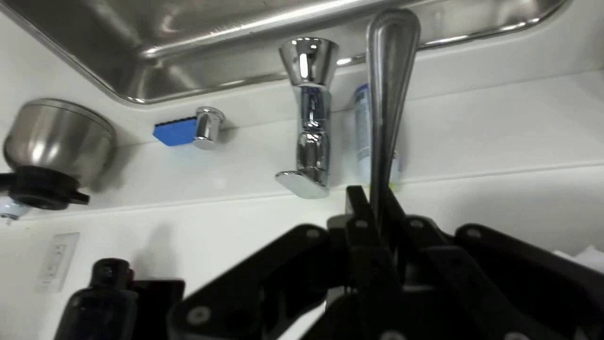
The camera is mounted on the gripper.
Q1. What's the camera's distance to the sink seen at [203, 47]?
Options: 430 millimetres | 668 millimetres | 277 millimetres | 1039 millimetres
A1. 668 millimetres

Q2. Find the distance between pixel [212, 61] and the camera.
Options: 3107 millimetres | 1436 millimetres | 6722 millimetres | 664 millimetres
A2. 664 millimetres

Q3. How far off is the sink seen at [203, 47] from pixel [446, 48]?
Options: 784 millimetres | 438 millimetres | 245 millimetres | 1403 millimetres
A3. 438 millimetres

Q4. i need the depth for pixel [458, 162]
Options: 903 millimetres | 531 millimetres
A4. 531 millimetres

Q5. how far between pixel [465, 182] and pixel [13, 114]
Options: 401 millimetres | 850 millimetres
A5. 850 millimetres

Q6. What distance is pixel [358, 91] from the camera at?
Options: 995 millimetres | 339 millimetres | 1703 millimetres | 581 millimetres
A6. 581 millimetres

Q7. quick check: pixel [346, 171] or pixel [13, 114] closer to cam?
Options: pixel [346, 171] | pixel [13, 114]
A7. pixel [346, 171]

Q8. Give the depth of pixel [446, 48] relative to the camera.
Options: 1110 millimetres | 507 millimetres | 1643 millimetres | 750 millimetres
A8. 507 millimetres

